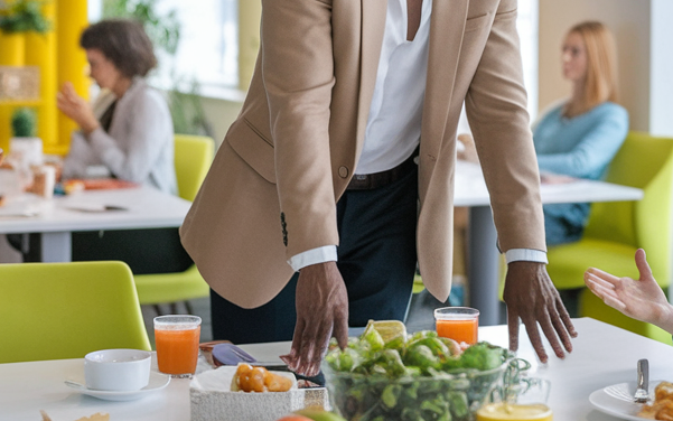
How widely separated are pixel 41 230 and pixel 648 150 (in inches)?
88.9

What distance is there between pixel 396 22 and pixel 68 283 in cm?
81

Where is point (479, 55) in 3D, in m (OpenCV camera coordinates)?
(0.23, -0.25, 2.12)

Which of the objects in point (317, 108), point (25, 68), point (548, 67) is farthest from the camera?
point (25, 68)

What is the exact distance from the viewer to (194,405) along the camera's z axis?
1710 millimetres

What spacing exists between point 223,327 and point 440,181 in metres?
0.55

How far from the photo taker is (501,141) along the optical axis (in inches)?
83.5

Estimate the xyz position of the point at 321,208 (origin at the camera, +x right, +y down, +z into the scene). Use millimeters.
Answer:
(-22, -3, 1899)

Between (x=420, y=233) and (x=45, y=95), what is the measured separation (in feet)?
17.0

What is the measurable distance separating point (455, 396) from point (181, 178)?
149 inches

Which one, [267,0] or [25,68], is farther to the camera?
[25,68]

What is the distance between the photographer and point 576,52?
16.4 ft

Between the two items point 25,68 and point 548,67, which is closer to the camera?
point 548,67

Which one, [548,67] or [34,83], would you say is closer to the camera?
[548,67]

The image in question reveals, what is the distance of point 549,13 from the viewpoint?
563 centimetres

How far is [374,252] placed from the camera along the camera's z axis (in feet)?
7.53

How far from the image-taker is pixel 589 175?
4.71 metres

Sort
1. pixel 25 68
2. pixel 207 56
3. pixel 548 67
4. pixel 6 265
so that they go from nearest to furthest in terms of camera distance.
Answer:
pixel 6 265
pixel 548 67
pixel 25 68
pixel 207 56

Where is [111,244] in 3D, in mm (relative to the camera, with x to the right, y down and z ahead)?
(-734, 111, 4218)

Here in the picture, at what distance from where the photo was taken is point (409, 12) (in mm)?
2119

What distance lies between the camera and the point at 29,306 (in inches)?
94.5

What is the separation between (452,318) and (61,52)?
5.54 m

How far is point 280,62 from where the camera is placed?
199 centimetres
